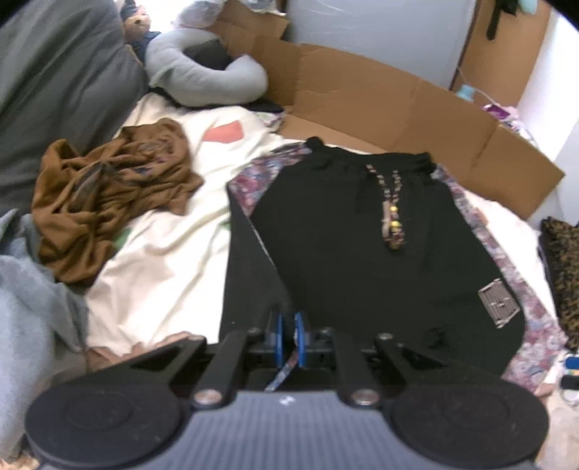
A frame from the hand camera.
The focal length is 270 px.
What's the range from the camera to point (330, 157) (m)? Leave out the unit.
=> 0.459
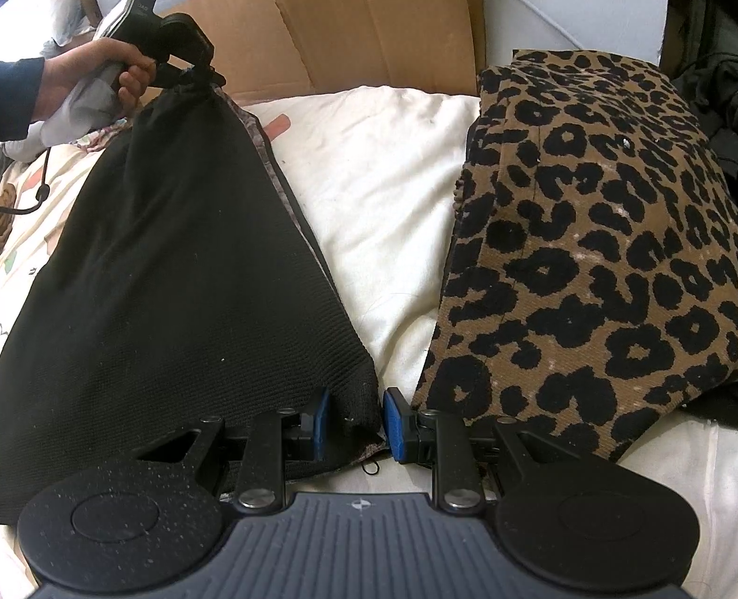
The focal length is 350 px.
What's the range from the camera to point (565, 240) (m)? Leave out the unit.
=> 0.130
